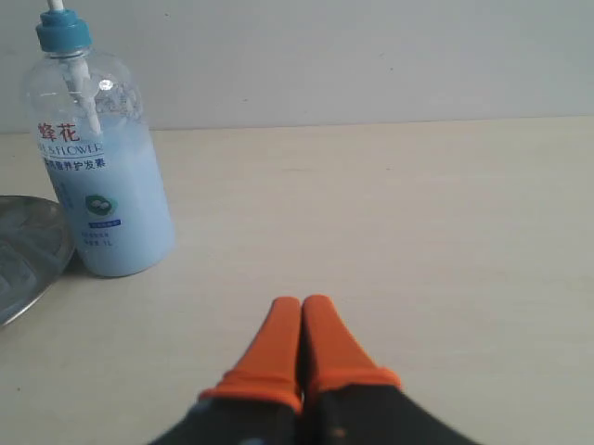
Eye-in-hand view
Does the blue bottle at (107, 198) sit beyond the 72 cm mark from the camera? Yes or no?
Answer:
No.
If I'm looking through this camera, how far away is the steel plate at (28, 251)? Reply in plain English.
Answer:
Approximately 44.9 cm.
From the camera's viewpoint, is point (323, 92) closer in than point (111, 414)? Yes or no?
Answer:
No.
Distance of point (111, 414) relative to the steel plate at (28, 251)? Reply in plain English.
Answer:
Approximately 22.1 cm.
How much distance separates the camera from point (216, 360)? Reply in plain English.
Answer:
33.6 cm from the camera.
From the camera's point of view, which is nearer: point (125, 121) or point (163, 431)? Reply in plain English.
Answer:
That would be point (163, 431).
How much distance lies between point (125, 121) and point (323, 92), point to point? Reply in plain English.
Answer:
38.4 cm
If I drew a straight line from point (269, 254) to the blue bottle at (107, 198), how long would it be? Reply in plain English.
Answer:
Estimated: 15.2 cm.
